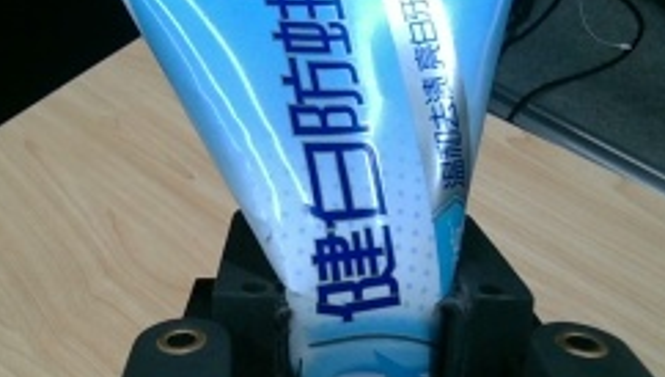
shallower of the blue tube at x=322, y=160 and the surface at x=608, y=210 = The blue tube at x=322, y=160.
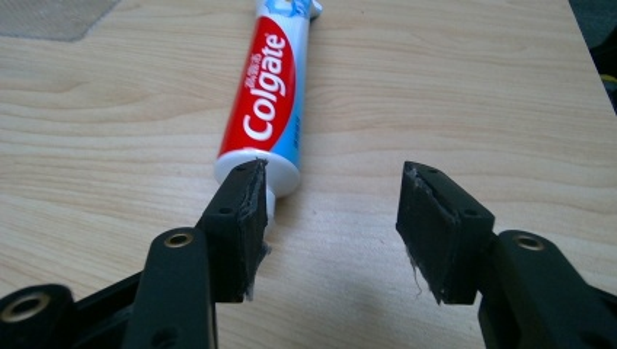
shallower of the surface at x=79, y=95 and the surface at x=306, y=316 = The surface at x=306, y=316.
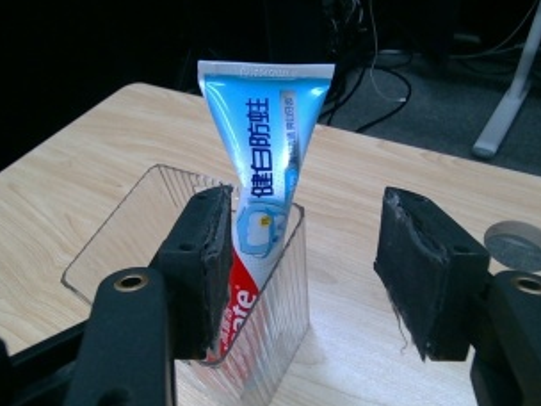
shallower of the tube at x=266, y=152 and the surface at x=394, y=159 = The tube at x=266, y=152.
